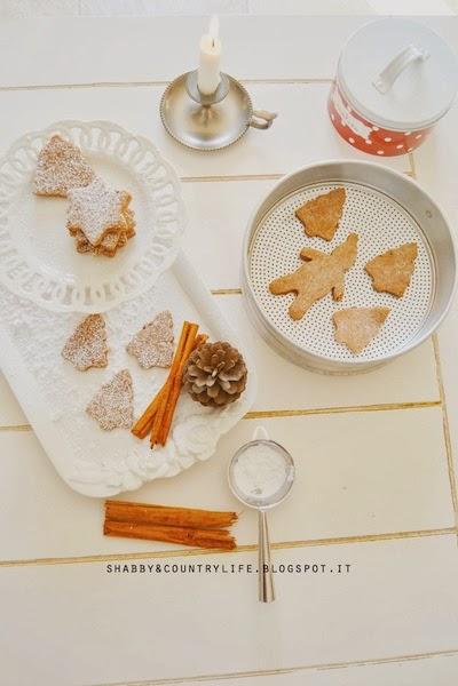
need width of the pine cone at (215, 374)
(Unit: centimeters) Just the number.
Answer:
4.7
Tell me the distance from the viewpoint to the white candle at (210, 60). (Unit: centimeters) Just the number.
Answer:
84.4
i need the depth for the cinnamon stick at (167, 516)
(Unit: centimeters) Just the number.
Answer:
82.3
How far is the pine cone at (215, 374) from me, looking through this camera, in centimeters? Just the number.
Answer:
79.7
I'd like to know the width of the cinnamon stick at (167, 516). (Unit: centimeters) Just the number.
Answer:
1.4
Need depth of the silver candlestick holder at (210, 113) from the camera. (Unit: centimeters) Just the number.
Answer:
89.4
